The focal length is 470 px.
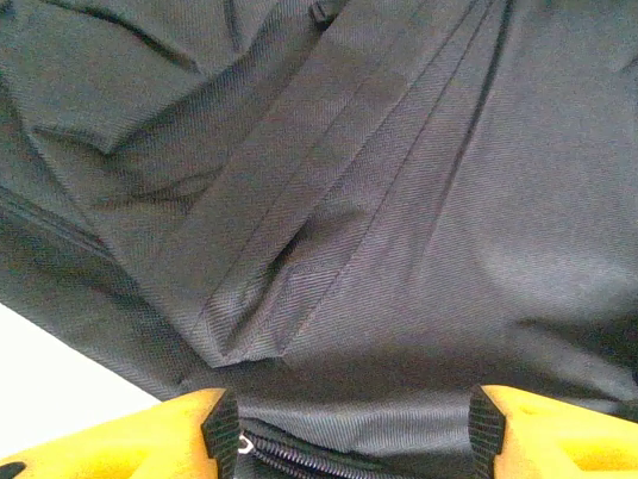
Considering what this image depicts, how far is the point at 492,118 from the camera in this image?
0.216 meters

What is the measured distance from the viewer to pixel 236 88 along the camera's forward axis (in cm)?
17.8

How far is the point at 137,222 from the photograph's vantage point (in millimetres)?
159

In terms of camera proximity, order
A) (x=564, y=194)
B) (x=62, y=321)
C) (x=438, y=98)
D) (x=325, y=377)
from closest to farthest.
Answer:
(x=62, y=321)
(x=325, y=377)
(x=438, y=98)
(x=564, y=194)

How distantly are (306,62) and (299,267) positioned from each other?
78 millimetres

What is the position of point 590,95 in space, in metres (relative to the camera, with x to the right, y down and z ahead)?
(0.137, -0.073, 0.225)

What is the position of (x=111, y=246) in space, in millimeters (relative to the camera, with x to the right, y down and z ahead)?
(-68, 2, 156)

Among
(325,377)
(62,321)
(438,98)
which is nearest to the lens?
(62,321)

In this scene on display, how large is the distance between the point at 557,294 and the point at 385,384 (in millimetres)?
106

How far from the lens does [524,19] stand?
21.7 cm

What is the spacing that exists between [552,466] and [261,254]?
4.61 inches

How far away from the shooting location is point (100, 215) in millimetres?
158

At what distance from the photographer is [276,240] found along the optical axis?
16.5 centimetres

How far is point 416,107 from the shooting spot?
0.196 m

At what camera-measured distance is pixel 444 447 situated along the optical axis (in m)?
0.175

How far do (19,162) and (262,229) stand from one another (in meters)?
0.085

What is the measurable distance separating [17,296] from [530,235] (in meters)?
0.212

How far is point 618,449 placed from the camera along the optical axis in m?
0.066

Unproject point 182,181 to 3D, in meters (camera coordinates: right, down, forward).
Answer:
(-0.048, -0.021, 0.168)

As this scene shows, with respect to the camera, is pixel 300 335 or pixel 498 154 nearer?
pixel 300 335

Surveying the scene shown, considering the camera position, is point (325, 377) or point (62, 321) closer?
point (62, 321)

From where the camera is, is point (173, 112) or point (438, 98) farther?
point (438, 98)

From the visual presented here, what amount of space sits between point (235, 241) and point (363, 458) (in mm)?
92
